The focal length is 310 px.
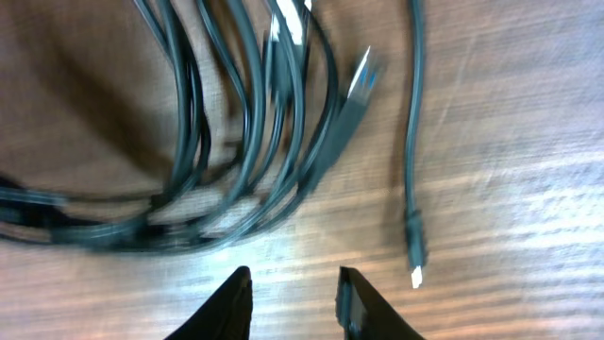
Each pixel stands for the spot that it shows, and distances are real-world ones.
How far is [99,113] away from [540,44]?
158 millimetres

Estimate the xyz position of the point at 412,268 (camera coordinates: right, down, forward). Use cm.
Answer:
(4.8, 4.2, 12.9)

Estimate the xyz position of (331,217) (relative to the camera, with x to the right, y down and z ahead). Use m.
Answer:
(0.013, 0.020, 0.125)

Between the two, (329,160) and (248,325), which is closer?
(248,325)

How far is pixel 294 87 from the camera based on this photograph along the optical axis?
0.104 meters

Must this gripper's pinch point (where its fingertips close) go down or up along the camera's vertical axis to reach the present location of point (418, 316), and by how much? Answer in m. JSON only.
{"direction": "down", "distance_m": 0.032}

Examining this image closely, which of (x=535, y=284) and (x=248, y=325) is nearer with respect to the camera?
(x=248, y=325)

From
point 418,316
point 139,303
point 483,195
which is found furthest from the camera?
point 139,303

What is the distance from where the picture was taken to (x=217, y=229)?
0.136 m

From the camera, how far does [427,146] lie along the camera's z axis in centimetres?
10.9

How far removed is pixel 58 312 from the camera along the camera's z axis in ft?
0.573

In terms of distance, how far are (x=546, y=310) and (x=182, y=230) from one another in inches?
6.31

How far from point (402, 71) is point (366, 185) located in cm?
4.3

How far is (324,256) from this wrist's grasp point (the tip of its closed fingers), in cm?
4.0

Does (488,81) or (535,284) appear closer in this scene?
(488,81)

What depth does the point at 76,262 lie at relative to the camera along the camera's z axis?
0.515ft

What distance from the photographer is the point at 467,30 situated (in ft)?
0.307

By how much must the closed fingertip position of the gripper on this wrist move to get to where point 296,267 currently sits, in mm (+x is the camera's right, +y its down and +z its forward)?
(-1, 9, 43)

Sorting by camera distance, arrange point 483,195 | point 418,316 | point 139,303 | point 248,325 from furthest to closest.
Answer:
1. point 139,303
2. point 418,316
3. point 483,195
4. point 248,325

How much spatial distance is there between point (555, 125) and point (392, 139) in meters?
0.052

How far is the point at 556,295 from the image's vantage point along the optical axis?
12.4cm

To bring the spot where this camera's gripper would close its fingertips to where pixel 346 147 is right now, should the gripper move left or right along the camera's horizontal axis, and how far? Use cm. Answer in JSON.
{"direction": "right", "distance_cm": 1.8}

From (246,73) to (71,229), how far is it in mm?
120

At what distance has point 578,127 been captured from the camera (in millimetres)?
99

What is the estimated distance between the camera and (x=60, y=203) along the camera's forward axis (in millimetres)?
144

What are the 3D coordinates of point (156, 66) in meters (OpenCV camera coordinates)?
(-0.053, -0.038, 0.112)

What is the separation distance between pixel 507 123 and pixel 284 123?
76mm
